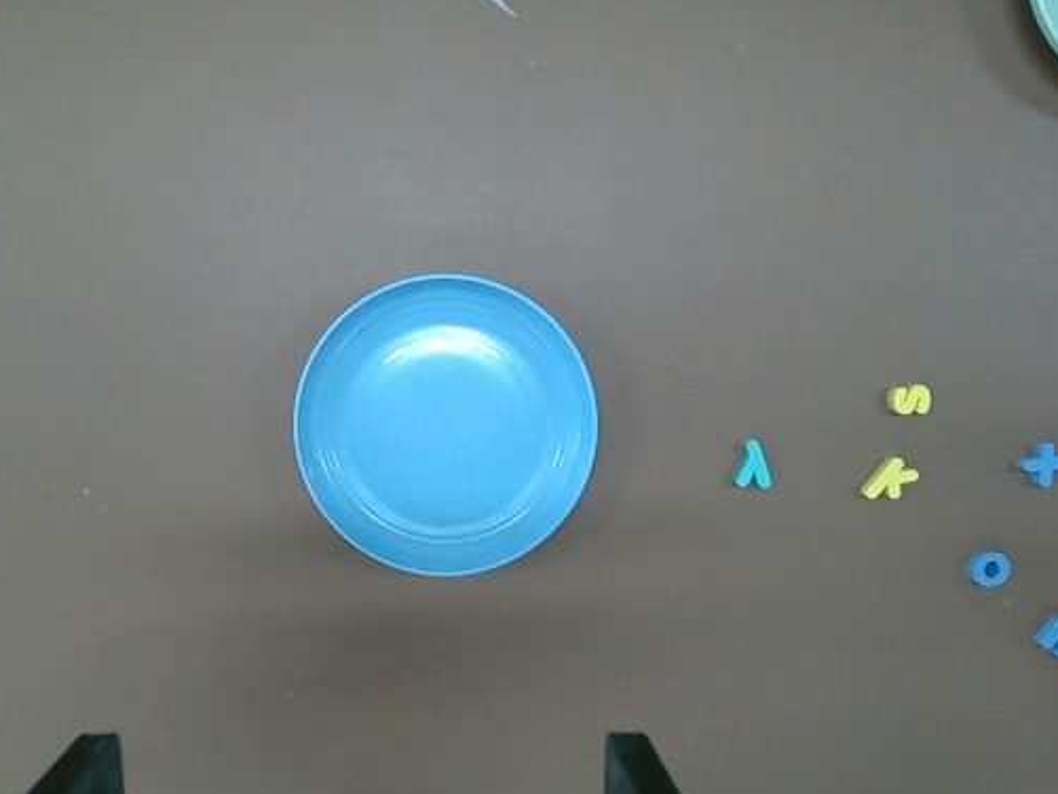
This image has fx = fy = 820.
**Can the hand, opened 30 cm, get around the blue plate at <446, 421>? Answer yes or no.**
yes

